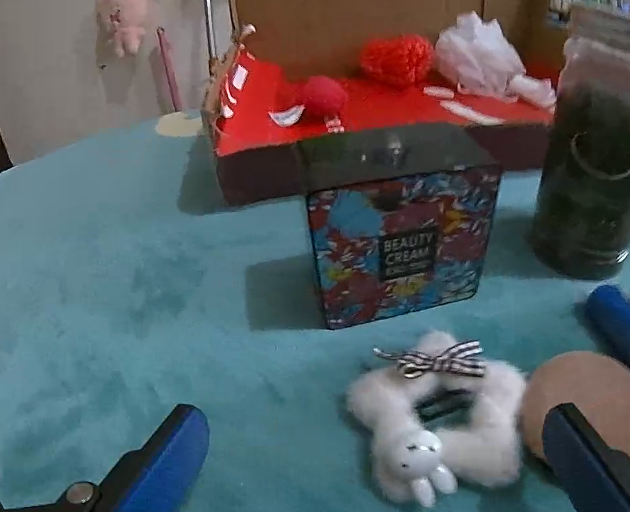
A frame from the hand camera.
(1) I need to know which is nearer the camera, the spot at pixel (263, 35) or the spot at pixel (278, 403).
Solution: The spot at pixel (278, 403).
(2) I need to know which is nearer the camera, the spot at pixel (307, 336) or the spot at pixel (90, 306).
Solution: The spot at pixel (307, 336).
(3) I need to know which is nearer the camera, the spot at pixel (102, 165) or the spot at pixel (509, 203).
Solution: The spot at pixel (509, 203).
(4) How far is the spot at pixel (268, 240) from me, looking through this camera? Roughly is fine.
Solution: 22 cm.
